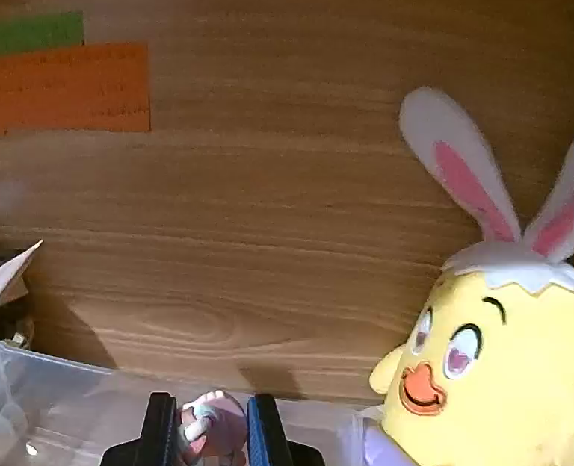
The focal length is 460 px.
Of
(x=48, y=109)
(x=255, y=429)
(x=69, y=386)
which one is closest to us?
(x=255, y=429)

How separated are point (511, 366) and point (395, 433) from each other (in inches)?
3.14

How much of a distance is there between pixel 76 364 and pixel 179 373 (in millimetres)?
122

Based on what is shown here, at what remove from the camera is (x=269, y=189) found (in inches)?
12.60

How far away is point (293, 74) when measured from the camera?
11.51 inches

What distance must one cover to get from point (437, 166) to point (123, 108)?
215 mm

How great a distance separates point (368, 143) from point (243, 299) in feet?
0.49

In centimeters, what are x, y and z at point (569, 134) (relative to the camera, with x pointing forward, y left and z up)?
(28.6, -20.8, 7.7)

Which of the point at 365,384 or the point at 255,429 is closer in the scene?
the point at 255,429

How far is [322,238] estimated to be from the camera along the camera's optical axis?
33.0 cm

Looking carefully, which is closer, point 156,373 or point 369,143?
point 369,143

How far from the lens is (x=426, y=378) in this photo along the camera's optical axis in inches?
9.53

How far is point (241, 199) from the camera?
12.72 inches

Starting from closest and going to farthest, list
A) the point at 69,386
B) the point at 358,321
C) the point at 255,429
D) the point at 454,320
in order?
the point at 255,429
the point at 454,320
the point at 69,386
the point at 358,321

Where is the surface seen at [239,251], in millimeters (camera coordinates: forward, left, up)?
(336, 35, -13)

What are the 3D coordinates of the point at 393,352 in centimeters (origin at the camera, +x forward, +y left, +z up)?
(34.8, -8.6, -9.0)

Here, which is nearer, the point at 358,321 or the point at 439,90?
the point at 439,90

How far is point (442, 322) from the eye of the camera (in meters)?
0.25

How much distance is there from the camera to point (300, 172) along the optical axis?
12.40 inches

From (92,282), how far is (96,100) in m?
0.15

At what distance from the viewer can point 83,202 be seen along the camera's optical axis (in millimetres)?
327

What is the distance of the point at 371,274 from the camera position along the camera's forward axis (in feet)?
1.10

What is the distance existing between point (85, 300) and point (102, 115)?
0.512ft
